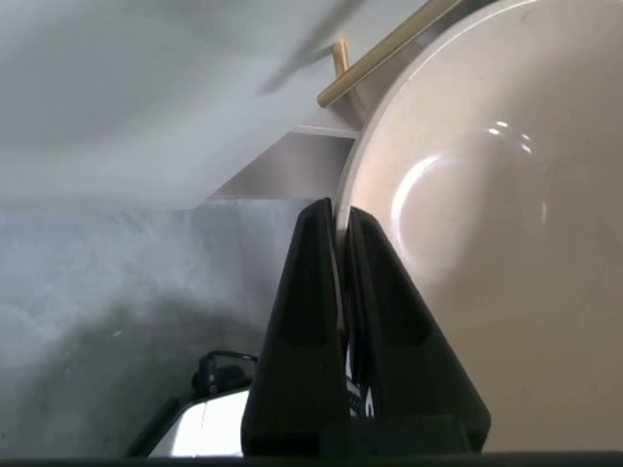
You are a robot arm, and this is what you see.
Q: is the point at column 168, row 230 behind the point at column 526, row 90 depth-wise
A: Yep.
Q: Depth of the point at column 3, row 87 from the viewer?
A: 26.9 centimetres.
Q: Quick one: depth of the point at column 153, row 39?
A: 24.3 centimetres.
Q: Which is closer to where the photo was taken from, the point at column 596, row 96 or the point at column 175, row 165?
A: The point at column 596, row 96.
Q: I want to know how far the point at column 596, row 96 is from the point at column 153, row 39.
A: 22.0 centimetres.
